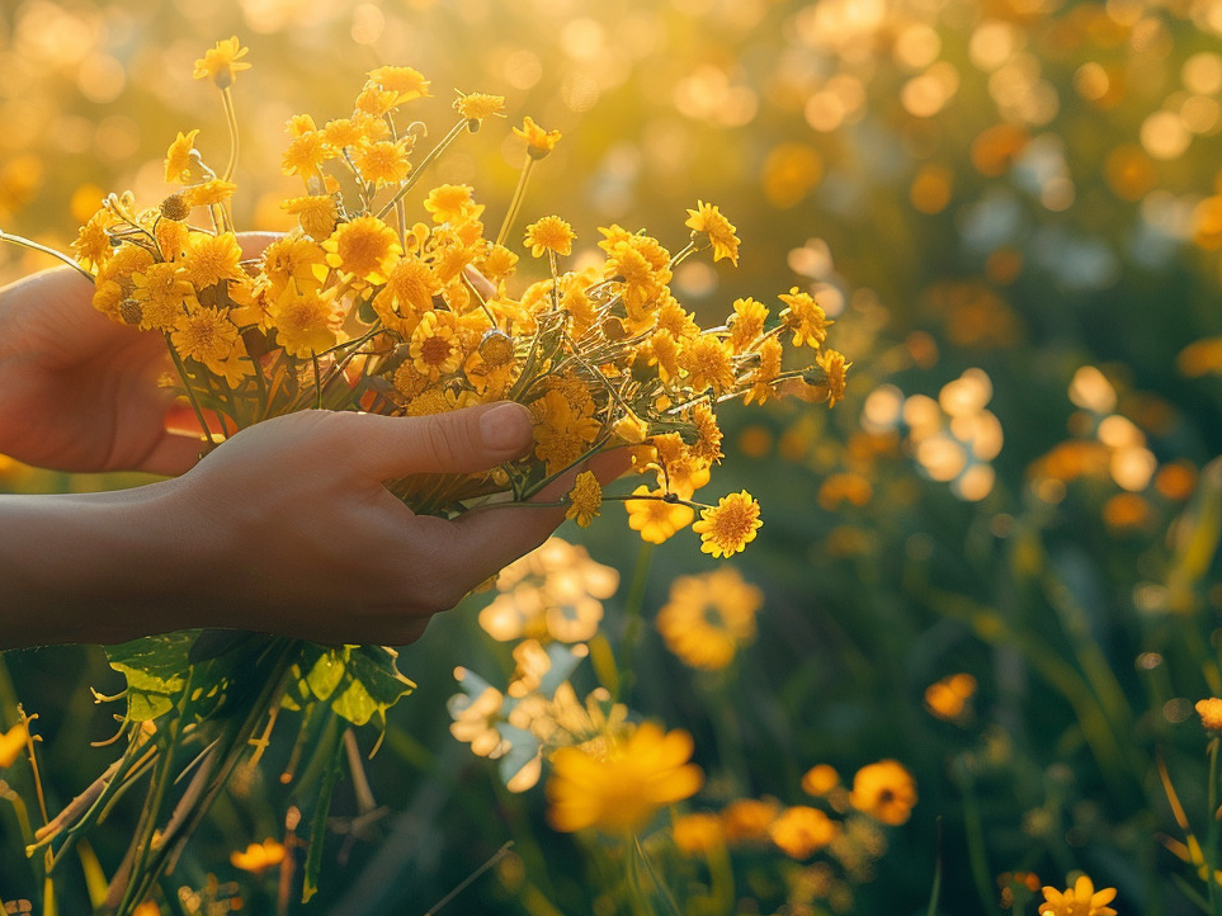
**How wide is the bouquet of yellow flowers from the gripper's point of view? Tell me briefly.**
I'd put it at 25.3cm.

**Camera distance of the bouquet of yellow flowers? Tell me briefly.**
59.4cm, roughly.

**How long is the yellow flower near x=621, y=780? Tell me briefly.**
Around 4.1cm long.

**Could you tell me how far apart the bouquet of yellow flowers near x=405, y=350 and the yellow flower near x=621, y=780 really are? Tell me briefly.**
Close to 20.7cm.

